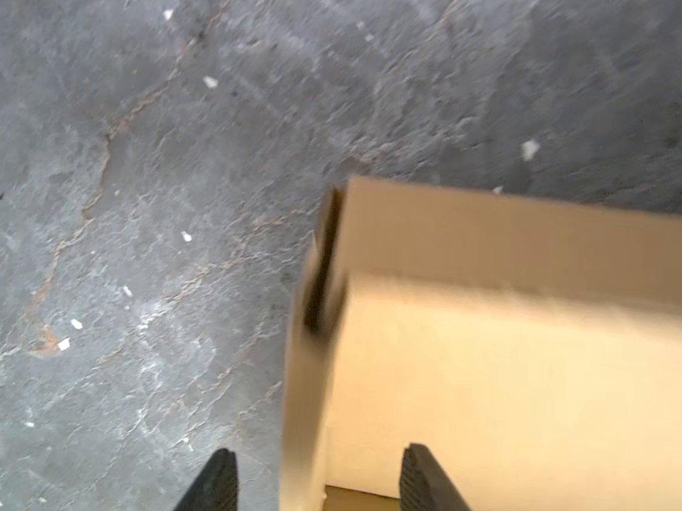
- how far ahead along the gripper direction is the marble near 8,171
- About 4.0 in, forward only.
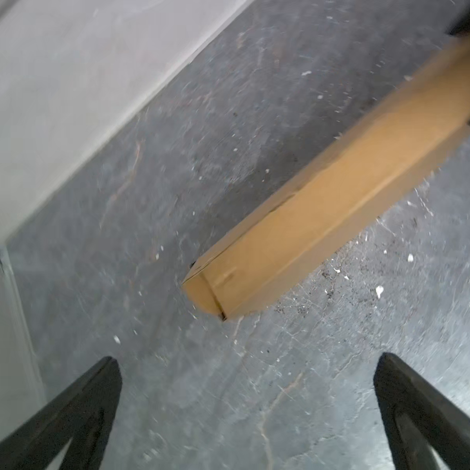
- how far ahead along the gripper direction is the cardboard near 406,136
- About 5.1 in, forward only.
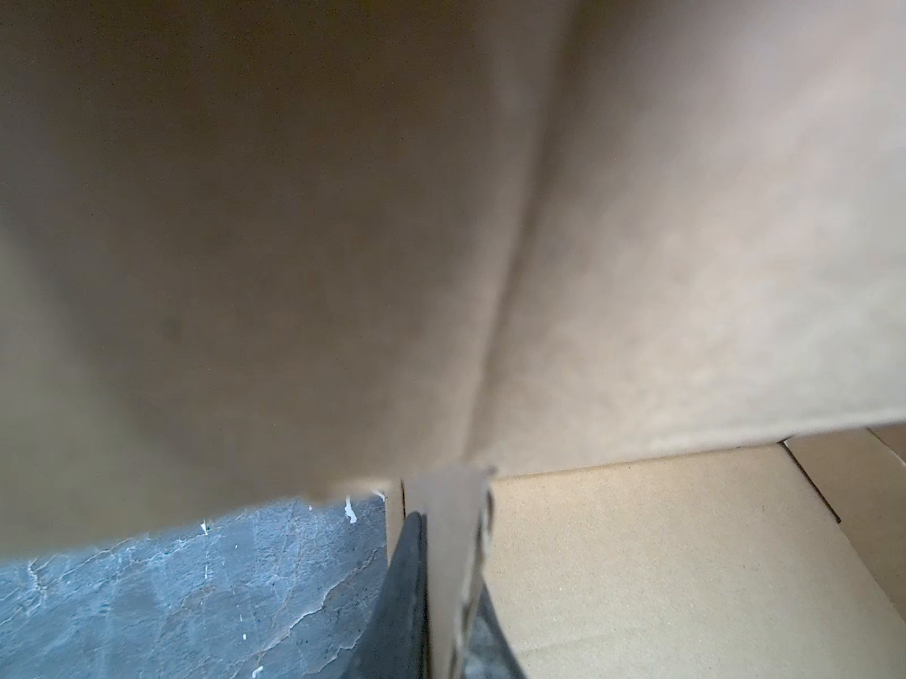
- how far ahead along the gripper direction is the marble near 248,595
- About 2.0 in, forward only.
